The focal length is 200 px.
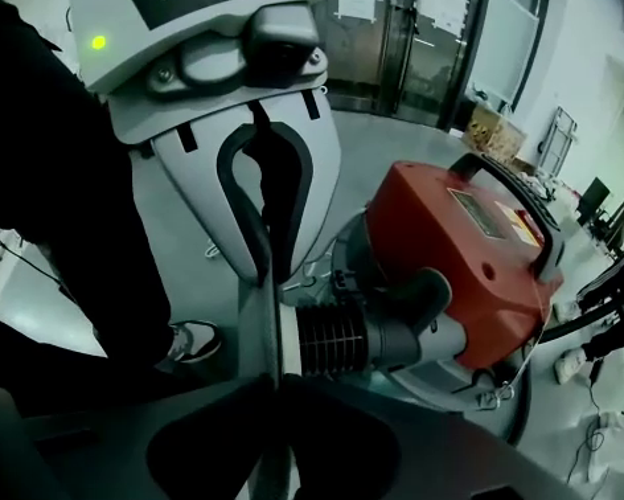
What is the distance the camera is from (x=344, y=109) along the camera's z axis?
2024mm

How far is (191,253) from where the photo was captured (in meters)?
0.690

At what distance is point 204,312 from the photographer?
552 mm

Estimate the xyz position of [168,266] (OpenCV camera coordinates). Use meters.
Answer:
(-0.550, 0.055, 0.645)

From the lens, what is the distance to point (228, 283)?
0.624 metres

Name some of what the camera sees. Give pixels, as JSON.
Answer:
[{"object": "black ribbed hose cuff", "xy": [341, 336]}]

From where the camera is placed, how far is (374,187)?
1.091m

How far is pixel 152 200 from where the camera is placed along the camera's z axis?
89.2 centimetres

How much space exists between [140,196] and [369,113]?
2355mm

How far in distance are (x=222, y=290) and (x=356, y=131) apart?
5.565 ft

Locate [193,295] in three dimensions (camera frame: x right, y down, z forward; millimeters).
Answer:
(-397, 151, 584)

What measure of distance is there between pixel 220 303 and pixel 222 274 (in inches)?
4.37

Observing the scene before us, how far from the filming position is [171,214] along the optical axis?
0.824 meters

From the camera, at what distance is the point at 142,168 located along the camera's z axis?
111.8cm
